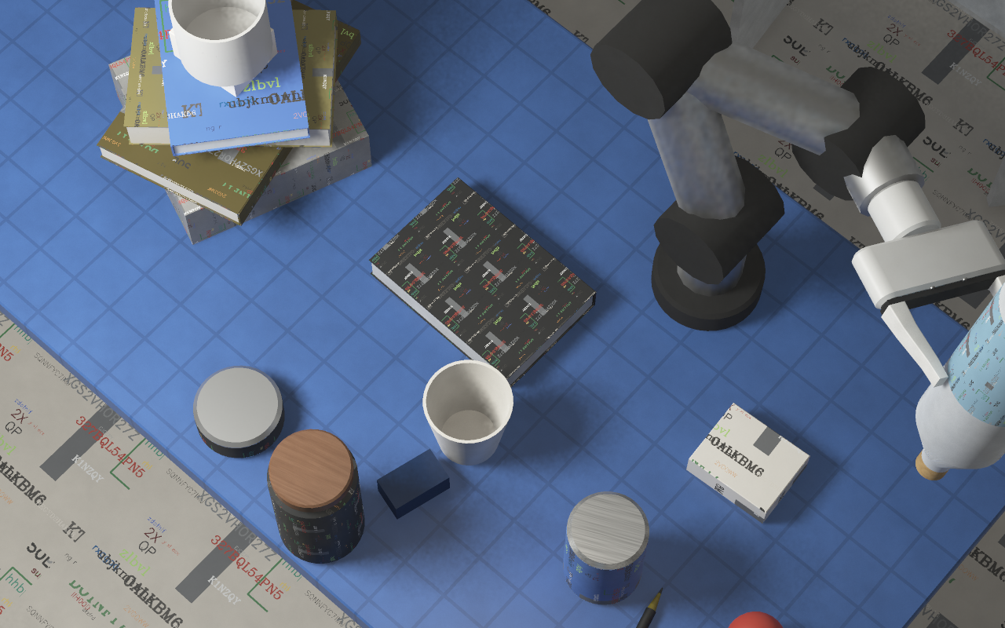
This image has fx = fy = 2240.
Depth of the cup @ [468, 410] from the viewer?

2.16m

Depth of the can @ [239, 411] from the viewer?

2.13m

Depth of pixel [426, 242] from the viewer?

2.21m

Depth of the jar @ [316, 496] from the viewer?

1.97m

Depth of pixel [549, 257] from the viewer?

2.20m

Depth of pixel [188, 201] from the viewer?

2.19m

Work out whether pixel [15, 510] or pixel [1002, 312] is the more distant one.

Pixel [15, 510]

